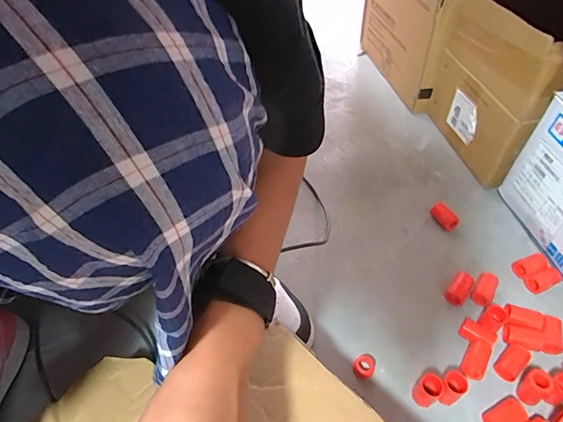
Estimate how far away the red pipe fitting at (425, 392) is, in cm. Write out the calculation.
Edge pixels: (438, 375), (417, 404)
Real size: about 3.9 cm
Size in the image = sqrt((438 - 417)^2 + (404 - 375)^2) = 36 px
Focal length: about 390 px
Distance from the camera = focal length * real size / size in the image = 390 * 3.9 / 36 = 42.2 cm
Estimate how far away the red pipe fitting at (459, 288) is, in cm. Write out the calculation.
Edge pixels: (470, 274), (449, 303)
Real size: about 4.6 cm
Size in the image = sqrt((470 - 449)^2 + (303 - 274)^2) = 36 px
Distance from the camera = focal length * real size / size in the image = 390 * 4.6 / 36 = 49.8 cm
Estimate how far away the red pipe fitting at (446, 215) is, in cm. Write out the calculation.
Edge pixels: (433, 205), (455, 228)
Real size: about 4.7 cm
Size in the image = sqrt((455 - 433)^2 + (228 - 205)^2) = 32 px
Distance from the camera = focal length * real size / size in the image = 390 * 4.7 / 32 = 57.3 cm
